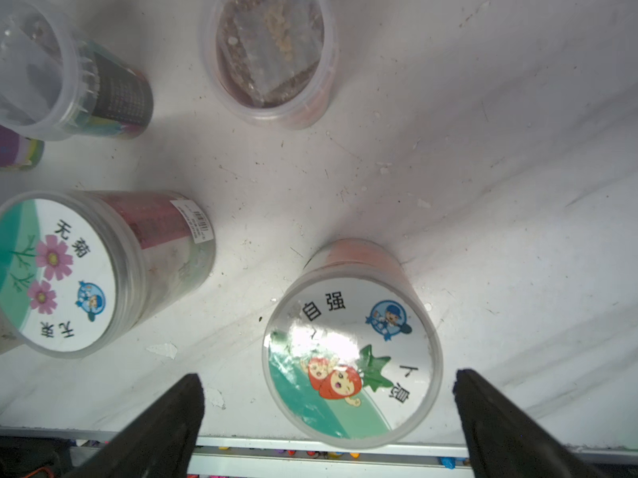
The scene depth at the point at (583, 198) is 6.9 inches.
The camera's distance to the point at (600, 157) comes out to 6.7 inches.
The distance from the camera to the point at (395, 175) is 7.5 inches.
The straight-line distance between the point at (583, 198) and the point at (600, 157) is 1.0 inches.
A straight line from the point at (395, 175) to the point at (143, 89) would be 7.6 inches long.
